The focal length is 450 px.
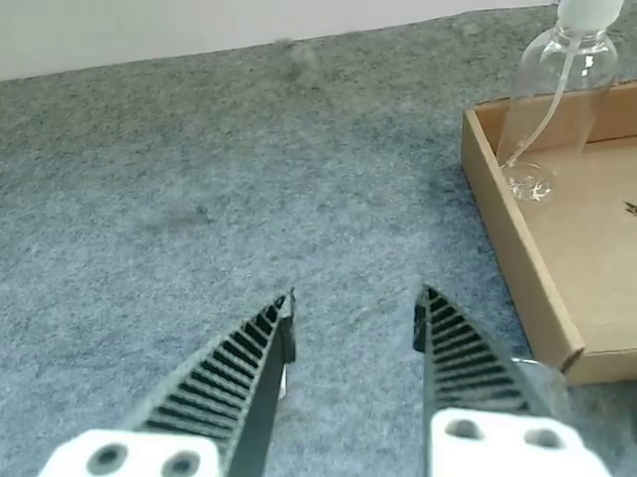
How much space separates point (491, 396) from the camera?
87mm

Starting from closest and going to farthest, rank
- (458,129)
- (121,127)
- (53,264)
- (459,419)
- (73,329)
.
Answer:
(459,419)
(73,329)
(53,264)
(458,129)
(121,127)

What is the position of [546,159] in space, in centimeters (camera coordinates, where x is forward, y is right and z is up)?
(24.7, 12.5, 4.3)

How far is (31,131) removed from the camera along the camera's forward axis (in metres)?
0.36

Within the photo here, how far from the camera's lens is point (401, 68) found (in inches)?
14.10

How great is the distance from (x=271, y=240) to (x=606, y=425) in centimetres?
18.6

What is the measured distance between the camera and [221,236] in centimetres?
27.5

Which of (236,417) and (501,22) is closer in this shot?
(236,417)

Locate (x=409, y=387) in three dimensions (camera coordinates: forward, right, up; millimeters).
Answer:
(207, 42, -69)

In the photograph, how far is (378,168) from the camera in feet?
0.96

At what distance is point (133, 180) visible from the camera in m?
0.31

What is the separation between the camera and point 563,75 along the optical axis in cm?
19.8

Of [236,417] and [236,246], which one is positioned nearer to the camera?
[236,417]

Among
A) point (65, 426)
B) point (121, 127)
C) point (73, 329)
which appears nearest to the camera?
point (65, 426)

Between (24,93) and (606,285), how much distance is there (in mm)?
466

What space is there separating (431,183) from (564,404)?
0.14m

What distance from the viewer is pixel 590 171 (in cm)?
26.9

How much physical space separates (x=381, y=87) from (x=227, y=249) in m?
0.18

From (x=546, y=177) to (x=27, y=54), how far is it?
0.44 m

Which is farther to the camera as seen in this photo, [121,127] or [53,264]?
[121,127]

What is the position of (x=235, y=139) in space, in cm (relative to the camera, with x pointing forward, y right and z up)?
(32.8, -6.0, 7.2)

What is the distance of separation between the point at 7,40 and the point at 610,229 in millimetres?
485

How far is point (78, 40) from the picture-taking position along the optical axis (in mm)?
395
